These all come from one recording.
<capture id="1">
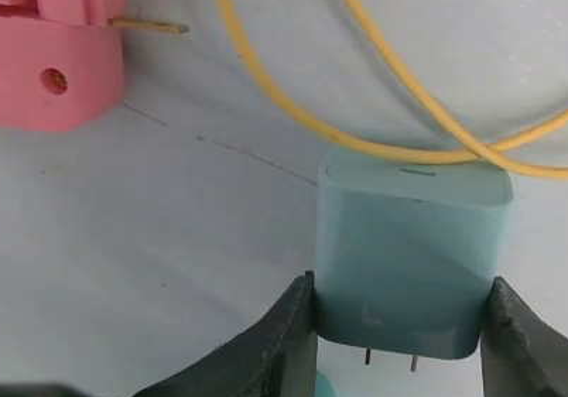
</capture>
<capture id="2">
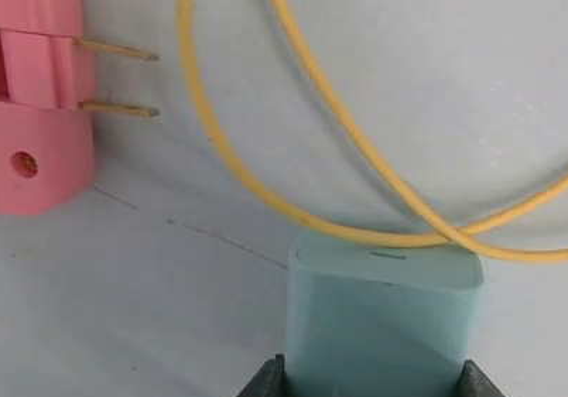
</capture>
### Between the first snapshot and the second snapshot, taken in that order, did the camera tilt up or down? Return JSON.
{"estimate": "up"}

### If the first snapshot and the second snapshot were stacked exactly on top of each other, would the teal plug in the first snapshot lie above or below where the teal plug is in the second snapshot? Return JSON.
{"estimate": "above"}

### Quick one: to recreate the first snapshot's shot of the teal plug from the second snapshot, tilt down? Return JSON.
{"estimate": "yes"}

